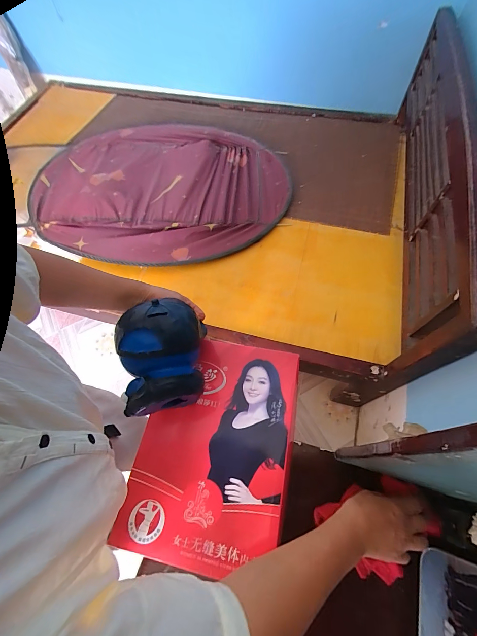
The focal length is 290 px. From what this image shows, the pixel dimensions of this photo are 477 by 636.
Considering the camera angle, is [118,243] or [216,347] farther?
[118,243]

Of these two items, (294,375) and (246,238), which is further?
(246,238)

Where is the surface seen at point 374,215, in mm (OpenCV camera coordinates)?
(610, -458, 1277)

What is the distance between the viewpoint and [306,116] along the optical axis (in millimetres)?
1696

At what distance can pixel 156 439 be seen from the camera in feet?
1.60

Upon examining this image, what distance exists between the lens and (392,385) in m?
0.94

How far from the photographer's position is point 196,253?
1.21m

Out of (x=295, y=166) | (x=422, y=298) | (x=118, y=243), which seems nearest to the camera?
(x=422, y=298)

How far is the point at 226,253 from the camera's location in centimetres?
120.9

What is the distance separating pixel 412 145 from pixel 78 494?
61.56 inches

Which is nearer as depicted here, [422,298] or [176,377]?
[176,377]

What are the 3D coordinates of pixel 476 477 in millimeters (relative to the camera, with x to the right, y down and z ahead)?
(306, 205, 367)

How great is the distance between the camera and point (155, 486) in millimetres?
448

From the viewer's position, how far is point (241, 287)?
1.14m

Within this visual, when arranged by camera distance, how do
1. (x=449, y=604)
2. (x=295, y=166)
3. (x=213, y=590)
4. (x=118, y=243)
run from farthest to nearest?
1. (x=295, y=166)
2. (x=118, y=243)
3. (x=449, y=604)
4. (x=213, y=590)

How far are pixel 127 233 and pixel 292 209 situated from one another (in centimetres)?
76.2

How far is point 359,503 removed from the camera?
0.41 m

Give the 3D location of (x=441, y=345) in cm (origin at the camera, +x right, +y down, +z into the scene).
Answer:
(45.8, 6.1, 64.4)

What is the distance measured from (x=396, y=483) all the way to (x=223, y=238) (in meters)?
1.02

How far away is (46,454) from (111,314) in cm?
92.3

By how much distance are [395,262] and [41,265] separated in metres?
1.17

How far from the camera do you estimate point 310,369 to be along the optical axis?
101.8 centimetres

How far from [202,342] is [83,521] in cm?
32.7
